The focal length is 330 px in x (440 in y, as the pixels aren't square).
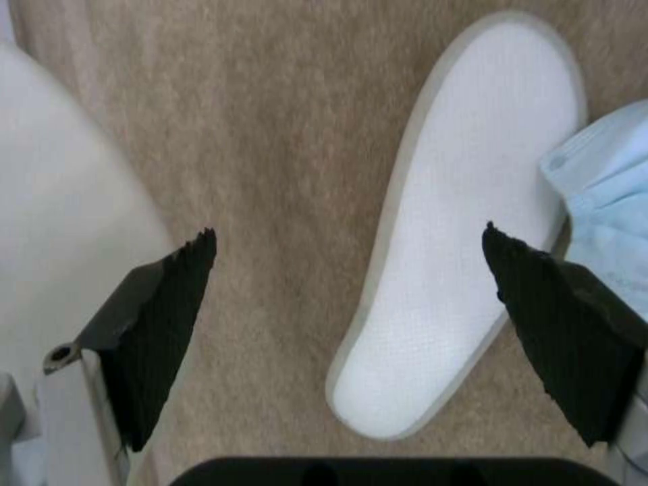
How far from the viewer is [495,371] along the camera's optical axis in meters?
0.254

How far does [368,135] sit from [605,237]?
17.4 cm

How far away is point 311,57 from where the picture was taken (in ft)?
1.008

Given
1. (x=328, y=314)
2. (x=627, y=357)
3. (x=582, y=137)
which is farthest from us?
(x=328, y=314)

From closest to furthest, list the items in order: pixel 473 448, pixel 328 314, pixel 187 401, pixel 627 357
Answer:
pixel 627 357 → pixel 473 448 → pixel 328 314 → pixel 187 401

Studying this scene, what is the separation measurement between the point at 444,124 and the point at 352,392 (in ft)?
0.580

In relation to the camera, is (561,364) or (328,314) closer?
(561,364)

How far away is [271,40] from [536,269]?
30.0 centimetres

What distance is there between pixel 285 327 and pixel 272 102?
177 mm

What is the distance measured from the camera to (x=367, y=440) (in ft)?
1.047

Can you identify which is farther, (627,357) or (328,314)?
(328,314)

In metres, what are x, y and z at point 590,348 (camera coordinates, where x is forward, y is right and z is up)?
(0.077, 0.062, -0.019)

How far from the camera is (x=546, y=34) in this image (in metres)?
0.214

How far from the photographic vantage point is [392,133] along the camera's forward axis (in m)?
0.279

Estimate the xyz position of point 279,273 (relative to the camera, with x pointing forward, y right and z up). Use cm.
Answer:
(35.2, -4.8, -2.4)

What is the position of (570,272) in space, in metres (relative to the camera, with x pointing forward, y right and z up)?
(0.089, 0.067, -0.006)

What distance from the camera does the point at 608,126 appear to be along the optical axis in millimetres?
197

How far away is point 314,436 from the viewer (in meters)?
0.356

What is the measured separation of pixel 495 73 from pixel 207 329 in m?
0.378

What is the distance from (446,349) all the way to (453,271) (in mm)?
50

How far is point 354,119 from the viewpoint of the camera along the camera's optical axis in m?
0.294

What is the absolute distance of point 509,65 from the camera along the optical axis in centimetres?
20.2

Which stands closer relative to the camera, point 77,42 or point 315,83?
point 315,83
